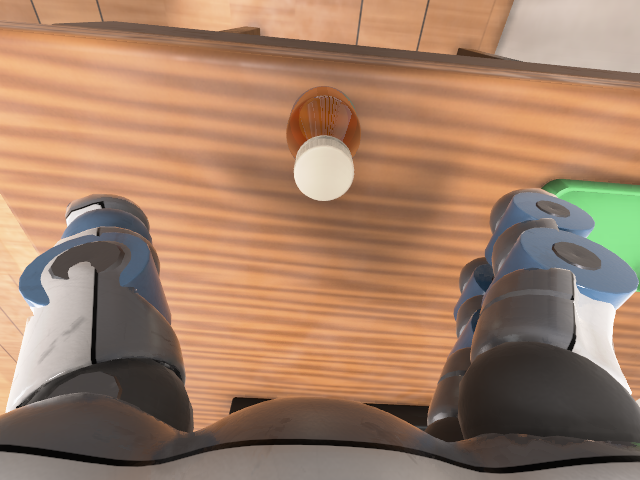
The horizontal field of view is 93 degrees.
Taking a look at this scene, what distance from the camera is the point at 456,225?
24.0 cm

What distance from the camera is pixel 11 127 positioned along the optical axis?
7.73 inches

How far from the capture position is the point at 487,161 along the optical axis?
208 millimetres

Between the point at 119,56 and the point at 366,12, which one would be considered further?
the point at 366,12

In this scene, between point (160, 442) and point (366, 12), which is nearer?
point (160, 442)

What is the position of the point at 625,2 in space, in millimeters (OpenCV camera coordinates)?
(522, -406, 518)

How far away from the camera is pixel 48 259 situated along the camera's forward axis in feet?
0.239

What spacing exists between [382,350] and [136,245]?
1.031 ft

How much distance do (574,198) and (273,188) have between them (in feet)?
0.722

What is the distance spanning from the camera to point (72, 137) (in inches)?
7.87

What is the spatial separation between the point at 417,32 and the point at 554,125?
859 millimetres

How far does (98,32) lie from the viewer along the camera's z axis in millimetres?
186

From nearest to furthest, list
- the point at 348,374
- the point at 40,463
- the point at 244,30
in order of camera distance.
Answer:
the point at 40,463
the point at 348,374
the point at 244,30

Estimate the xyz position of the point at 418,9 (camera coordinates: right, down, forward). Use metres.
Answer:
(0.271, -0.634, 0.834)

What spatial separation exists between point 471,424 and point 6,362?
282.7cm

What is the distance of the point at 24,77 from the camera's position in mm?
179

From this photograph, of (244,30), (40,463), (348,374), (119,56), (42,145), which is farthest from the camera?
(244,30)

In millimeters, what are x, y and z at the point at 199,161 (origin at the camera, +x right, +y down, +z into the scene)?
(-83, -54, 209)

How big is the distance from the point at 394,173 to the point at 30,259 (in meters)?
1.819

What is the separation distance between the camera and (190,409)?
6.2 cm

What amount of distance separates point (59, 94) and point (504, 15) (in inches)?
42.51

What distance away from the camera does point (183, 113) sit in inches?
7.50

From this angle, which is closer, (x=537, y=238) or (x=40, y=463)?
(x=40, y=463)
